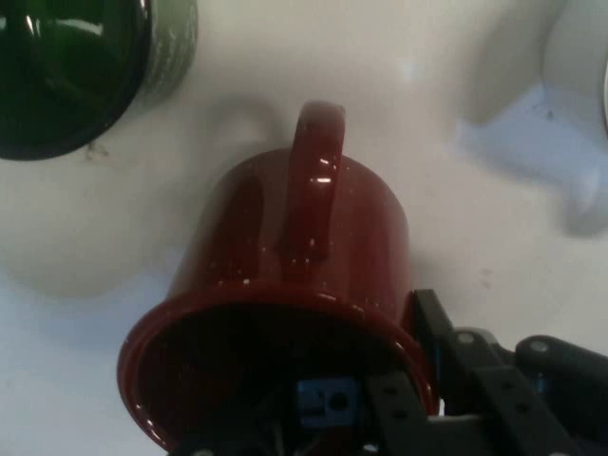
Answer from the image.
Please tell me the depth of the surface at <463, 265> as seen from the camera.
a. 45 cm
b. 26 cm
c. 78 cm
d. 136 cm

b

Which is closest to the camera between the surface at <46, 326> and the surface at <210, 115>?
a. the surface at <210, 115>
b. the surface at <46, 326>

a

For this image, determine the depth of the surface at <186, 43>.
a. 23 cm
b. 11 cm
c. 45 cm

a

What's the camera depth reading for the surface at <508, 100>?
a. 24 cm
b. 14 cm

a

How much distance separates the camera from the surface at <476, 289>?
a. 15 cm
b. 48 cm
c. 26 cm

c

